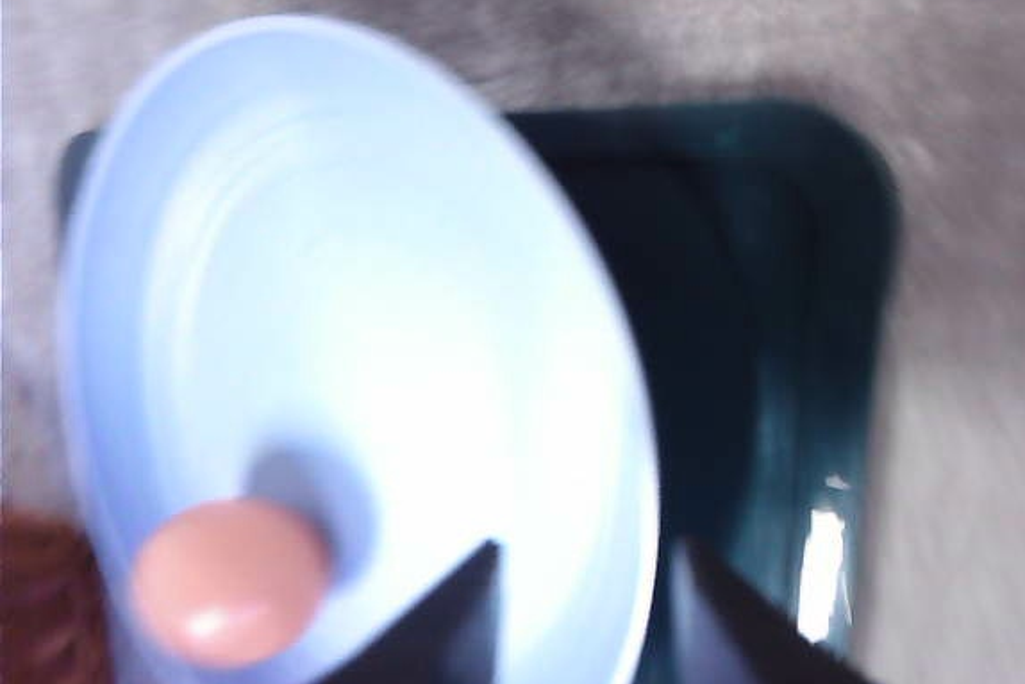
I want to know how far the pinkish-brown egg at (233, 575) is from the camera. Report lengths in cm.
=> about 21.1cm
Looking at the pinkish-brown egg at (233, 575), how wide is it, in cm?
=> about 5.3cm
